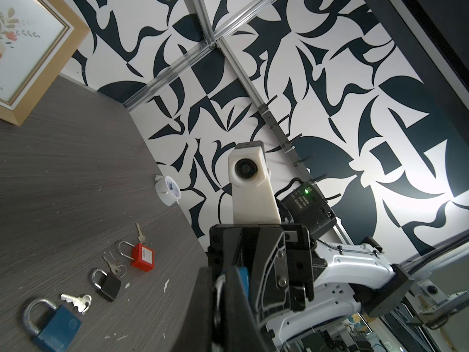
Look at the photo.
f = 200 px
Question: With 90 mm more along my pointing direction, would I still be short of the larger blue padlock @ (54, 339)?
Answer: No

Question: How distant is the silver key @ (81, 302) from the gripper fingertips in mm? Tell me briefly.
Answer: That's about 284 mm.

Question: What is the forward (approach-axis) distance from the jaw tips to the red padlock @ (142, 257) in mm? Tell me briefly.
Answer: Roughly 217 mm.

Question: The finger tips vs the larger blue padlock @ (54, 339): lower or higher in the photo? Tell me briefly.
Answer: The finger tips are higher in the photo.

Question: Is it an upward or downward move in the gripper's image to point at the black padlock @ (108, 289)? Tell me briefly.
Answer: Nudge it down.

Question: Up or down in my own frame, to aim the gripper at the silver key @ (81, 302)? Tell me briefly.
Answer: It's down.

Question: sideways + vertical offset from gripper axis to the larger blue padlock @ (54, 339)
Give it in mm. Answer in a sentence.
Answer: The offset is 179 mm to the left and 169 mm down.

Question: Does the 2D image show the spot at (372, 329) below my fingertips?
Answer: Yes.

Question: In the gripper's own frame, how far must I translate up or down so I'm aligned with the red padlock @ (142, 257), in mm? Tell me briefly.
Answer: It's 237 mm down.

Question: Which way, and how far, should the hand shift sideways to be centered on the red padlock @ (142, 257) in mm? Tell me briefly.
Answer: 145 mm to the left.

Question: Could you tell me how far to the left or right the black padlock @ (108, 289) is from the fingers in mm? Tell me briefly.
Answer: 166 mm to the left, more or less.

